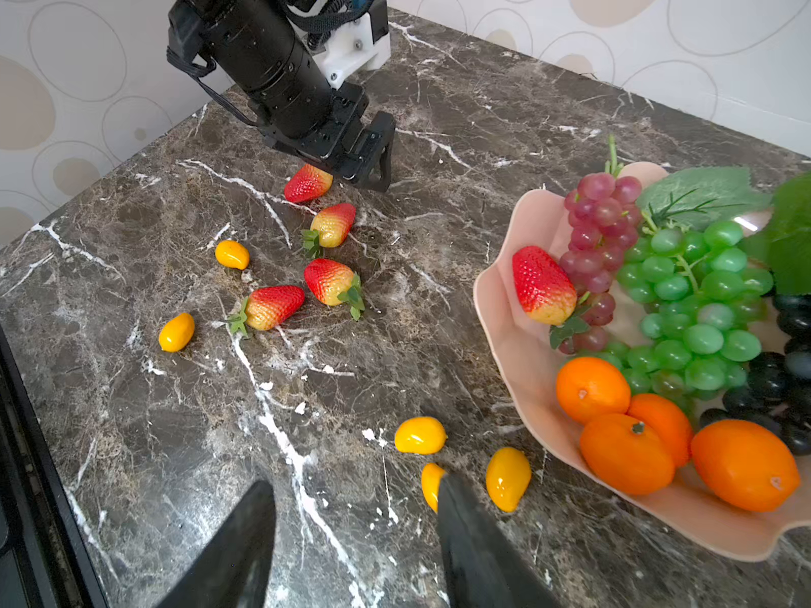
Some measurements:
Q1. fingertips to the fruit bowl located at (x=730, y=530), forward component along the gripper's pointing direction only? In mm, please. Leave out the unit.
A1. 43

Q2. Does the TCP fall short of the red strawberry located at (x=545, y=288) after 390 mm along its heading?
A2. no

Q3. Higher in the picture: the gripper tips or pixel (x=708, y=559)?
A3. the gripper tips

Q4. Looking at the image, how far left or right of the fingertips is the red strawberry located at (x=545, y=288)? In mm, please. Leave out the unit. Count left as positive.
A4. -143

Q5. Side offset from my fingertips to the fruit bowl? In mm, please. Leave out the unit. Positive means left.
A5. -195

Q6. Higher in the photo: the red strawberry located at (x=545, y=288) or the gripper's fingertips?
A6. the red strawberry located at (x=545, y=288)

